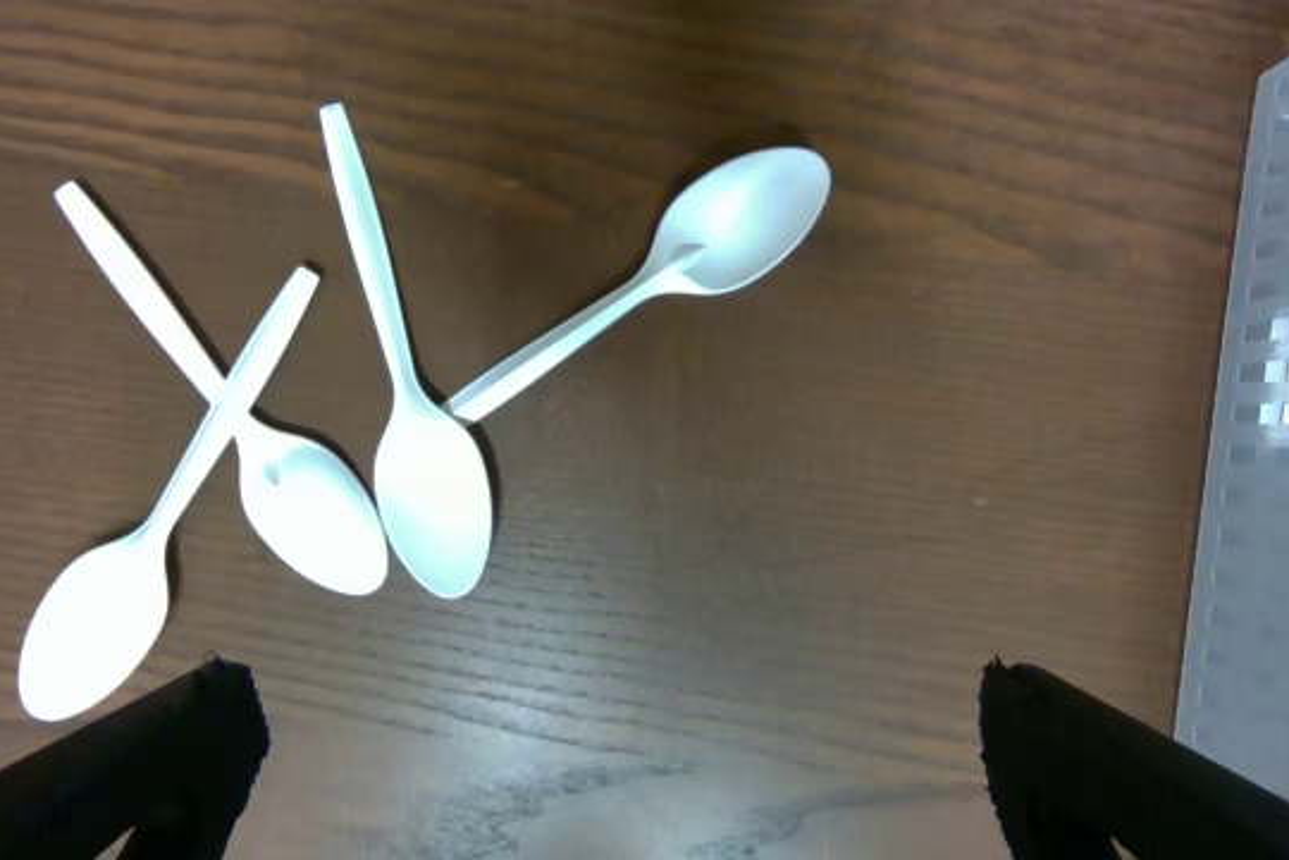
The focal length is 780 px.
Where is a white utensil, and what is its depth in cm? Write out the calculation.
Position in the image: (99, 617)
Edges: (36, 718), (317, 276)
Span in pixels = √((317 − 36)² + (718 − 276)²) = 524 px
True span ≈ 17.4 cm
Distance from the camera = focal length × true span ÷ span in pixels = 780 × 17.4 ÷ 524 = 25.9 cm
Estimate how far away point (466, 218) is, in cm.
26.0
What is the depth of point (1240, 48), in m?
0.263
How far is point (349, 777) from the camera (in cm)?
26.6
